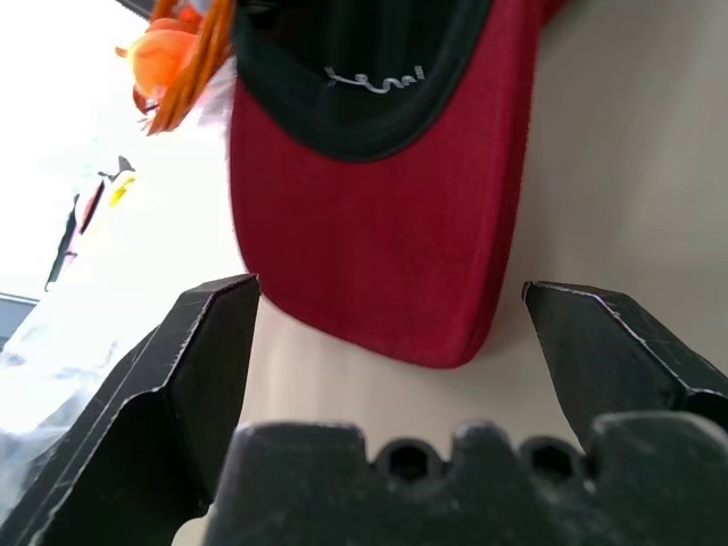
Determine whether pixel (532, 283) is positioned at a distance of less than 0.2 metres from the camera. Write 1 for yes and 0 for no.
1
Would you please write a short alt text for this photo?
A gripper's dark jaws open towards the brim of a cap on a pale surface.
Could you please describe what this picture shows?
A red and black cap lies on a pale surface in front of a dark gripper, with an orange object and other small items at the upper left and clear plastic at the lower left.
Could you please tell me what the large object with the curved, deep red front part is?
A cap with a brim.
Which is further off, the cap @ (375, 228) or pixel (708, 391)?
the cap @ (375, 228)
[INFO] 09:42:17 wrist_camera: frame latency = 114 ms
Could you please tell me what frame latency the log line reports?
The log line reports a frame latency of 114 ms.
